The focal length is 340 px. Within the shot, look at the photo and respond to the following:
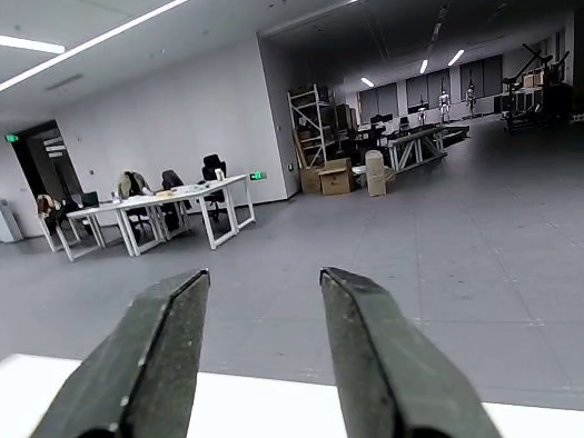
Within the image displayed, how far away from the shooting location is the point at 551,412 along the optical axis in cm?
36.6

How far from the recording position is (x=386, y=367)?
0.058 m

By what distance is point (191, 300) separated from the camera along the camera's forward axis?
0.079 metres

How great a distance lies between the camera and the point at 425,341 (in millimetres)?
63

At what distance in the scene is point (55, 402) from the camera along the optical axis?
50 mm

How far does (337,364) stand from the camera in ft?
0.267

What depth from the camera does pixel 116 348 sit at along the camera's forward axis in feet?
0.192
